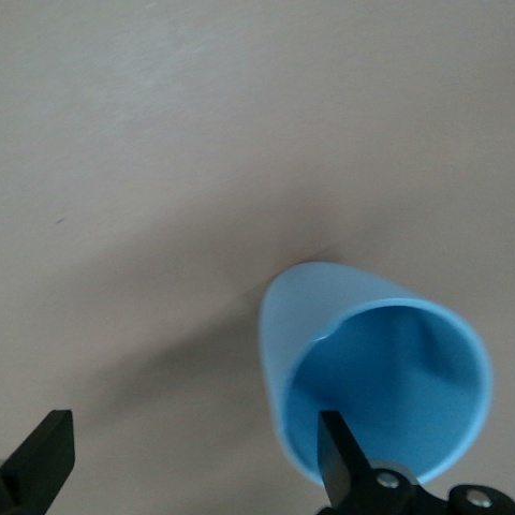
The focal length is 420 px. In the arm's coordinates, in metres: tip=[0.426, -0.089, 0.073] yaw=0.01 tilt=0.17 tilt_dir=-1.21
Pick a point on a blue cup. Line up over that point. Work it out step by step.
Blue cup: at (353, 343)
Spot straight below the gripper: (195, 335)
Error right in the image ~ 0.087 m
Error up in the image ~ -0.002 m
Image right, in the arm's axes = (cos(yaw), sin(yaw)) = (cos(0.01), sin(0.01)) = (1.000, 0.010)
Image up, in the arm's axes = (-sin(yaw), cos(yaw)) = (-0.010, 1.000)
Move = error right * image right + error up * image up = 0.087 * (1.000, 0.010) + (-0.002) * (-0.010, 1.000) = (0.087, -0.001) m
Goal = tip + move = (0.426, -0.089) + (0.087, -0.001) = (0.513, -0.090) m
Length of the move = sqrt(0.087**2 + (-0.001)**2) = 0.087 m
Lined up before the move (within 0.02 m)? 0.087 >= 0.02, so no
